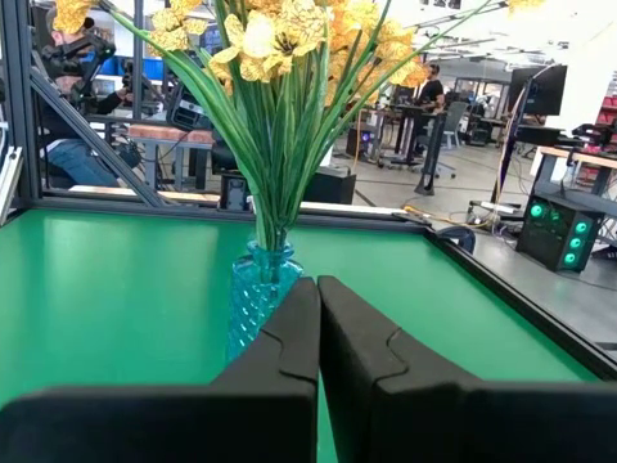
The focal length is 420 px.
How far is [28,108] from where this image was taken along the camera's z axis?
64.3cm

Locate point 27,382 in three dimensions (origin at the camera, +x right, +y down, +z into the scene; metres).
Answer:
(-0.225, 0.122, 0.311)

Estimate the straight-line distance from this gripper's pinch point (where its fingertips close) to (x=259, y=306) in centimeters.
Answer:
17.1

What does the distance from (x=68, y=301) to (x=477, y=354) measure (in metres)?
0.443

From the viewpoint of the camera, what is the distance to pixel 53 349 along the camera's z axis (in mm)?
353

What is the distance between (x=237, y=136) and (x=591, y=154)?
8.693ft

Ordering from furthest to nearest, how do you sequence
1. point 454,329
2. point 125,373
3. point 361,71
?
point 454,329 > point 125,373 > point 361,71

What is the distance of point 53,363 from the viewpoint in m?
0.336

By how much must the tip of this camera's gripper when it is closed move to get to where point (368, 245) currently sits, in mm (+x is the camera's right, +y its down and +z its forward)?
(102, 5, 625)

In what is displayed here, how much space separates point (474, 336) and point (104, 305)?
0.415 metres

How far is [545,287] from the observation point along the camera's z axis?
2738 millimetres

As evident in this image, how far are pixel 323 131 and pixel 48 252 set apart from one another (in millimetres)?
478

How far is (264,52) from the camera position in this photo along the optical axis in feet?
0.541

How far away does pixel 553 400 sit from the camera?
36 mm

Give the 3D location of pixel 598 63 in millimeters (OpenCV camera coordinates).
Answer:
(2026, -1181, 3115)

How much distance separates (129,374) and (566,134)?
3.129m

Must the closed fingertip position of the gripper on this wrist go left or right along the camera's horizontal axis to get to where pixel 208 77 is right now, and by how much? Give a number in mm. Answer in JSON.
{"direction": "left", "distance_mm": 50}

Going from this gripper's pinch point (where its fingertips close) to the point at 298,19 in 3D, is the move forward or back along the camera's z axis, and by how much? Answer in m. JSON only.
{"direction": "forward", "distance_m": 0.057}

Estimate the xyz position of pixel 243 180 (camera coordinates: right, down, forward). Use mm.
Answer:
(-121, -93, 756)

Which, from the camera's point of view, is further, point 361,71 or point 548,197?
point 548,197

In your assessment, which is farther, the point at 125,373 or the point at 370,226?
the point at 370,226

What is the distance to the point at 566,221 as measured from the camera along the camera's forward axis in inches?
117.80

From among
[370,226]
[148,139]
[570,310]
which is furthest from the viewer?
[570,310]

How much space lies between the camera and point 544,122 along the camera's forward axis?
2884 millimetres

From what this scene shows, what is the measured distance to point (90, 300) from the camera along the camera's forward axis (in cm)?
43.6

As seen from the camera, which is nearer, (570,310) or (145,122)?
(145,122)

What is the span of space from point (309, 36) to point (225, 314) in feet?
1.139
